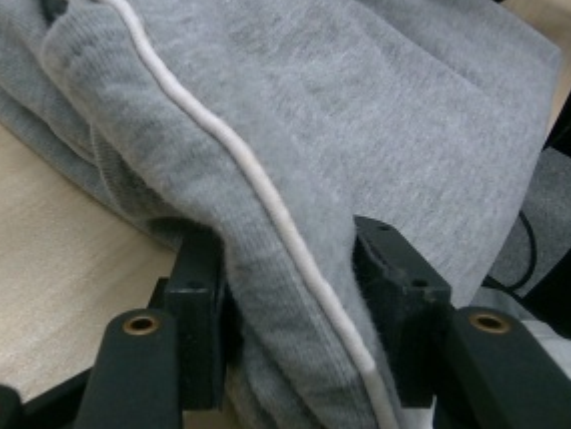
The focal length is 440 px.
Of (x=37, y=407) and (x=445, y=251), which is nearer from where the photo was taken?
(x=37, y=407)

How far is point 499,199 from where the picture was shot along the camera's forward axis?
0.498ft

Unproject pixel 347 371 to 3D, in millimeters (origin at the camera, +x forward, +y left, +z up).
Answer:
(72, -10, -26)

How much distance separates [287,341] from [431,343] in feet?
0.08

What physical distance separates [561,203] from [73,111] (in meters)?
1.42

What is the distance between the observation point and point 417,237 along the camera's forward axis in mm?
120

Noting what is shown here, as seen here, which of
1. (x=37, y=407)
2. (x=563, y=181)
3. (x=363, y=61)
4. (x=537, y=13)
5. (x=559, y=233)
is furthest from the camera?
(x=563, y=181)

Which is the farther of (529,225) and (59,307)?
(529,225)

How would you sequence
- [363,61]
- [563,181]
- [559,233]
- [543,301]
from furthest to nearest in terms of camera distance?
[563,181] > [559,233] > [543,301] > [363,61]

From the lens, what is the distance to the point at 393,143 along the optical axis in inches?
5.84

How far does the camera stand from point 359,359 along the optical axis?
0.07m

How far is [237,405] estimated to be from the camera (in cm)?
8.3

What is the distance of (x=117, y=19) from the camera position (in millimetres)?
76

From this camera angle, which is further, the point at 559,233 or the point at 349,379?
the point at 559,233

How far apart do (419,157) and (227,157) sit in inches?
3.64

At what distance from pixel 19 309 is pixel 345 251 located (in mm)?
75

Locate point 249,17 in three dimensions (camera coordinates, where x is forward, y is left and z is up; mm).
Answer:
(146, 12, 66)

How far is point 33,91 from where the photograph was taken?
3.68 inches

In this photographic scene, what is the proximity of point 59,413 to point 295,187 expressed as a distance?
2.11 inches

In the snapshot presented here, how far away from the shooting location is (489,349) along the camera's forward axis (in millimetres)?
63

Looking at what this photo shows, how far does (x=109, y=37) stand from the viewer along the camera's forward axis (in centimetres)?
7.5

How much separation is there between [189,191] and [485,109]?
0.492 ft

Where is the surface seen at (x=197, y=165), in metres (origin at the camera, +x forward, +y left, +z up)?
(0.075, 0.015, 0.008)
